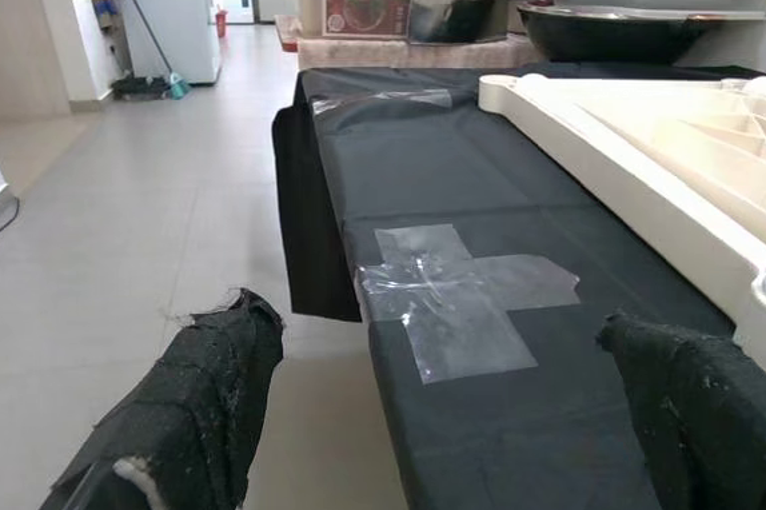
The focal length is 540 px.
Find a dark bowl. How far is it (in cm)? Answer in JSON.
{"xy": [671, 35], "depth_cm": 90.7}
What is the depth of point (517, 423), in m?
0.219
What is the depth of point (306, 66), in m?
1.149
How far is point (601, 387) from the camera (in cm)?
23.9
